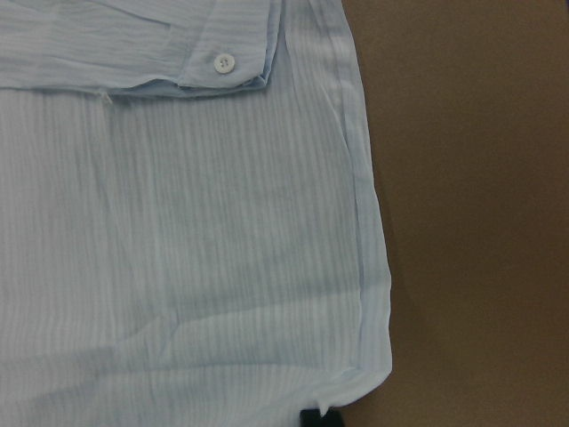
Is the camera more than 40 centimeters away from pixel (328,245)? no
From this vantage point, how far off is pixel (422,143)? 23.6 centimeters
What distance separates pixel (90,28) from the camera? 25.4 centimeters
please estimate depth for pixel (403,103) 23.8 centimeters
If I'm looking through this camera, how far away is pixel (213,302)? 24.2 centimeters
